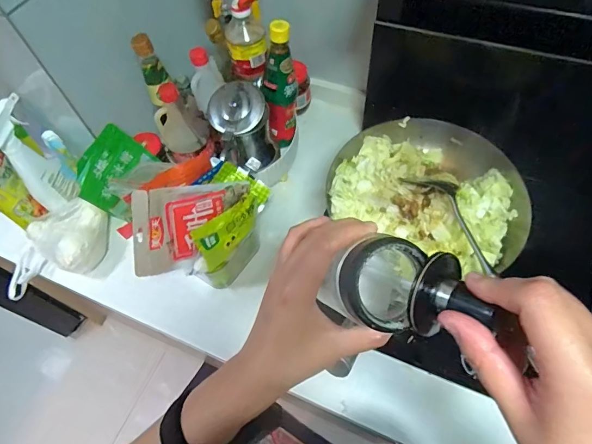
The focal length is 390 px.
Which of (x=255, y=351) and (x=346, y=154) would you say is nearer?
(x=255, y=351)

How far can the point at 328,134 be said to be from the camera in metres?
0.98

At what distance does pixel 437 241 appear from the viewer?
63.0cm

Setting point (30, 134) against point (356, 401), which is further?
point (30, 134)

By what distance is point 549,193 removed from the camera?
0.77 metres

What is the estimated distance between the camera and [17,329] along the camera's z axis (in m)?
1.94

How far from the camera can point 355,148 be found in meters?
0.69

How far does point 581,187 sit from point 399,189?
375 millimetres

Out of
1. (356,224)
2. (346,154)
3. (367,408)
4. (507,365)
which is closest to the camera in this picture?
(507,365)

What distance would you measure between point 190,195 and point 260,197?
0.14 m

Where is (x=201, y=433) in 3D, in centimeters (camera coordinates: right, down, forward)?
(-6.9, 15.3, 28.2)

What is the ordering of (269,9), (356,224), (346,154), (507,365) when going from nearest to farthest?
(507,365)
(356,224)
(346,154)
(269,9)

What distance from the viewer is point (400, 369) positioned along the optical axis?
65.2 cm

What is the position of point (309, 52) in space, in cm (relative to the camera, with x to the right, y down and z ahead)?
(2.9, -37.1, 85.5)

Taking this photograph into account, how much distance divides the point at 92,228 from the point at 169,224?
252mm

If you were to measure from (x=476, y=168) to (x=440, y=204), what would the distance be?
114 mm

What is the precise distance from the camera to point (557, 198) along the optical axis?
76.7 centimetres

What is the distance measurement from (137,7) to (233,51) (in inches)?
8.34

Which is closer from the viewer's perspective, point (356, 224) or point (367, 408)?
point (356, 224)

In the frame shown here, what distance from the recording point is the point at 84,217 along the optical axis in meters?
0.77

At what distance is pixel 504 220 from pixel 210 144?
0.52 m

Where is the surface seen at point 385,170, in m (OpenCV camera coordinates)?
(0.156, -0.090, 0.680)

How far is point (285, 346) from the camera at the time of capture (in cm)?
26.7
